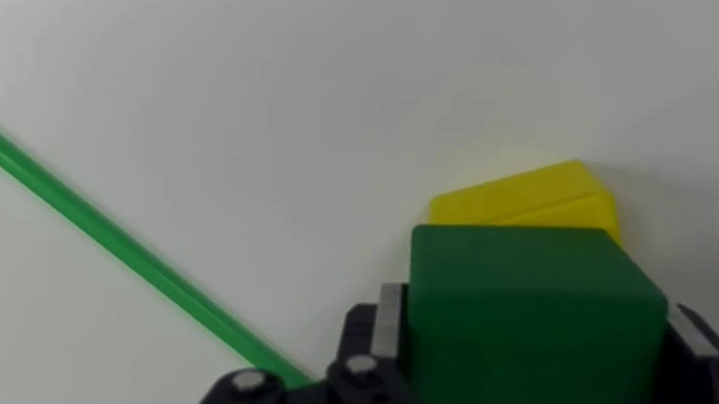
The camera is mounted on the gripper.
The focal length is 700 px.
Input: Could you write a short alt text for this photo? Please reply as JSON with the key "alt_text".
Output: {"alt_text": "A gripper holding a green block above a yellow block, with a thin green stick lying on a pale surface"}
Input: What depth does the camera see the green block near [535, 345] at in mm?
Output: 144
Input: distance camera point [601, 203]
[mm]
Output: 188
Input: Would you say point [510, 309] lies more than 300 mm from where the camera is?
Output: No.
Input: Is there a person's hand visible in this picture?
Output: No, there isn't.
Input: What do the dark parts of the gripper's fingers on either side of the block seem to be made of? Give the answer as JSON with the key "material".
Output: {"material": "black plastic, by the look of it"}
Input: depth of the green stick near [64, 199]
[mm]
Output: 242
